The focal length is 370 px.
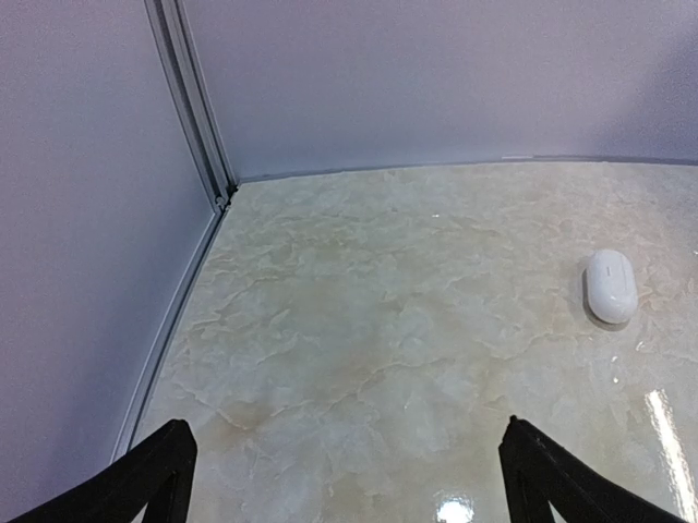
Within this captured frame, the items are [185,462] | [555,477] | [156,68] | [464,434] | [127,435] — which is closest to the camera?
[555,477]

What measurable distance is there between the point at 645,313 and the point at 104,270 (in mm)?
421

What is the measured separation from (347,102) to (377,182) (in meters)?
0.102

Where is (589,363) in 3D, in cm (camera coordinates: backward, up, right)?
(-19.9, -7.0, 15.8)

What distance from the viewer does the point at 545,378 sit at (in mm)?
199

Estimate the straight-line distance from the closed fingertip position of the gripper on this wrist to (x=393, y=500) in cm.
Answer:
10.5

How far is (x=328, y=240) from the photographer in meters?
0.328

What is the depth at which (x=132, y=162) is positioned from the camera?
0.968 ft

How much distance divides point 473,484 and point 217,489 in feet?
0.464

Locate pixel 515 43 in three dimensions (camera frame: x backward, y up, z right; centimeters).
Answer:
(-33.3, 23.4, 18.6)

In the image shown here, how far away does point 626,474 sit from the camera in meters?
0.141

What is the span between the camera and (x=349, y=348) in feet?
0.788

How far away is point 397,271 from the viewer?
0.944 feet

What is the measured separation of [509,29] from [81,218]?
44.5 centimetres

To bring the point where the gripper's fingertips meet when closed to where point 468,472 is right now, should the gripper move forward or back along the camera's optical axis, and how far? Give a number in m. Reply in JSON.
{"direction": "forward", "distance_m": 0.075}

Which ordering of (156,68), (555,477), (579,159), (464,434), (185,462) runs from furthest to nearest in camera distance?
(579,159) → (156,68) → (464,434) → (185,462) → (555,477)

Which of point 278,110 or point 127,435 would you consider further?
point 278,110

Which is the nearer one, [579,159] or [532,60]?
[532,60]

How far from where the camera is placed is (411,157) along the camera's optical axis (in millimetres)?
441

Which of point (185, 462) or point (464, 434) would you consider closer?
point (185, 462)

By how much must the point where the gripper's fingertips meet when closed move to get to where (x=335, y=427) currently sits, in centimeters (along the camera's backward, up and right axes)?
(-10.7, -4.7, -0.6)

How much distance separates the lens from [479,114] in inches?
15.61

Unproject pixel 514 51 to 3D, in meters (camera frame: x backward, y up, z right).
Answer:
(-0.340, 0.227, 0.187)

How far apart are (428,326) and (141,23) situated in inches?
15.35

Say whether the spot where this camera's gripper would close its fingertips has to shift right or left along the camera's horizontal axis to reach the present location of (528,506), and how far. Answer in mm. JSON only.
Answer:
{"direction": "right", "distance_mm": 48}

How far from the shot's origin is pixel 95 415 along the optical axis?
0.702 feet

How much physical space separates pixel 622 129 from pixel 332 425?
49.6 cm
